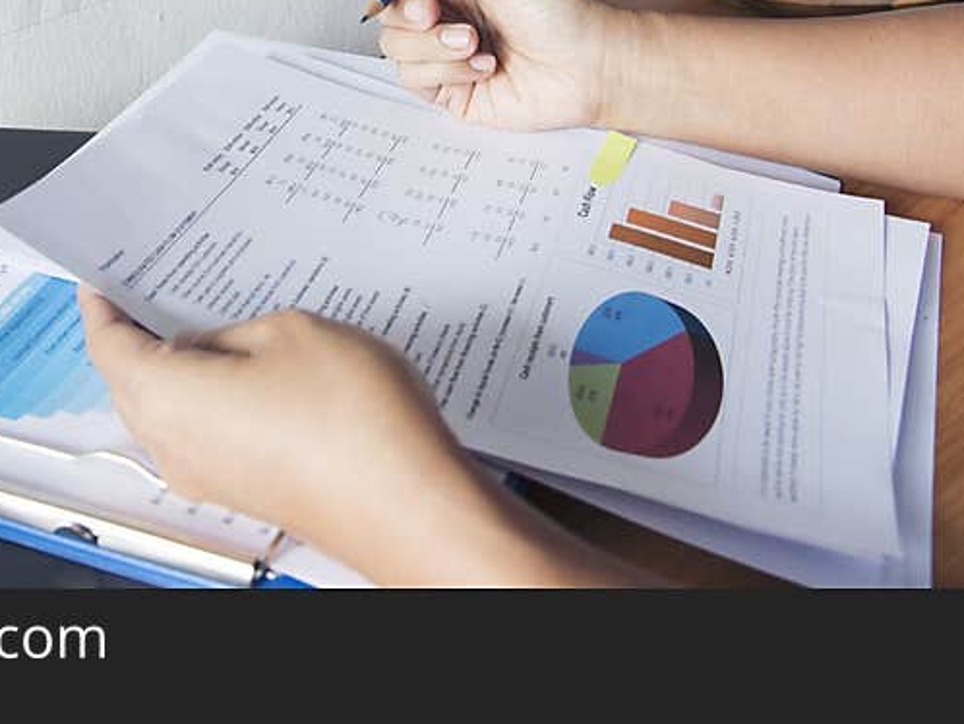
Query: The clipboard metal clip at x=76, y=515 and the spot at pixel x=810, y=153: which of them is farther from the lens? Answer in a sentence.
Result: The spot at pixel x=810, y=153 is the farther one.
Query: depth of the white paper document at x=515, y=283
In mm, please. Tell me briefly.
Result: Approximately 779 millimeters.
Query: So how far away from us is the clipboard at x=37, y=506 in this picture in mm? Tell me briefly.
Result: Depth: 685 millimeters.
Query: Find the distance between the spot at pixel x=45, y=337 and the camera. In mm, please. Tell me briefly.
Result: Approximately 752 millimeters.
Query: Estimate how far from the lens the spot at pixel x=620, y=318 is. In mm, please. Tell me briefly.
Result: Close to 767 millimeters.
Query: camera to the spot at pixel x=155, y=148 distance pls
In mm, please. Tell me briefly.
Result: Around 825 millimeters.
